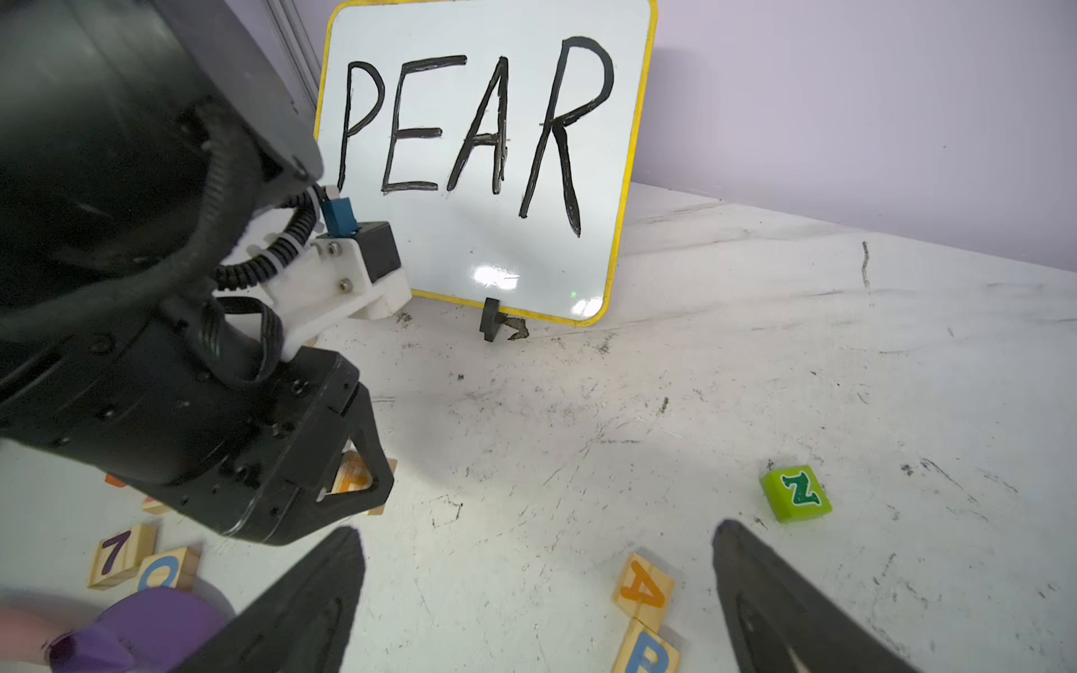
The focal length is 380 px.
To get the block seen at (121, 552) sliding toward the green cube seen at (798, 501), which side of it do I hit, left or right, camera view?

left

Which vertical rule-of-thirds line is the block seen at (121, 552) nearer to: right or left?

left

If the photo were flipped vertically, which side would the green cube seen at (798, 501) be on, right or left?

right

